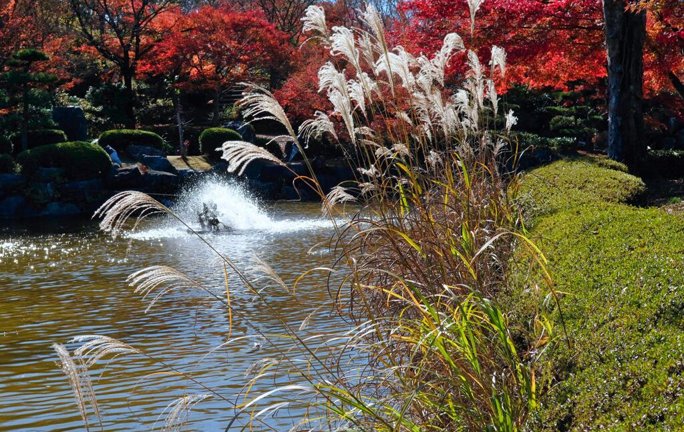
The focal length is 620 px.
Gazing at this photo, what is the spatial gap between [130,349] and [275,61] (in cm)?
2135

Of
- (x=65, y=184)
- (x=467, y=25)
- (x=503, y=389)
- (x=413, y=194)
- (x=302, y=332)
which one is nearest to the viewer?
(x=503, y=389)

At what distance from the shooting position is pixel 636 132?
944cm

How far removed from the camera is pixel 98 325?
569cm

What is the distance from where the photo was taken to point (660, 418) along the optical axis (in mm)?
2039

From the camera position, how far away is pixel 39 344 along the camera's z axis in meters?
5.23

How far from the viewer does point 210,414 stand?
376 cm

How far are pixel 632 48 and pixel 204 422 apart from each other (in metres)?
8.15

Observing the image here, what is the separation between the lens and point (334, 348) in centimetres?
309

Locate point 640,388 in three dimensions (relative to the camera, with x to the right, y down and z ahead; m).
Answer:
(1.07, 0.62, 2.24)

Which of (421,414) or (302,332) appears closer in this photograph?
(421,414)

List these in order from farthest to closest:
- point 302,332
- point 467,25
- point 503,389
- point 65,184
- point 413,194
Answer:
point 65,184, point 467,25, point 302,332, point 413,194, point 503,389

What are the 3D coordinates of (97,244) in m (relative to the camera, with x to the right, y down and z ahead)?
(-4.21, 0.48, 10.70)

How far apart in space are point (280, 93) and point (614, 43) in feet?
40.9

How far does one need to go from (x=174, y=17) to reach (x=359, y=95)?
2061 cm

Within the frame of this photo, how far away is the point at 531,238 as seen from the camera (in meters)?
4.40

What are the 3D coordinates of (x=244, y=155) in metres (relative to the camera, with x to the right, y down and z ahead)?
(-0.40, -0.25, 2.57)

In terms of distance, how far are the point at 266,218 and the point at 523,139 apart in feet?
25.6

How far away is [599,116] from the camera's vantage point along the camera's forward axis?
1986 centimetres

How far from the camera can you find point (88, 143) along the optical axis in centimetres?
1638

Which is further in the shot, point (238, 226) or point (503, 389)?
point (238, 226)

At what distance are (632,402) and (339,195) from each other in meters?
1.66

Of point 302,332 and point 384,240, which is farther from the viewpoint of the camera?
point 302,332
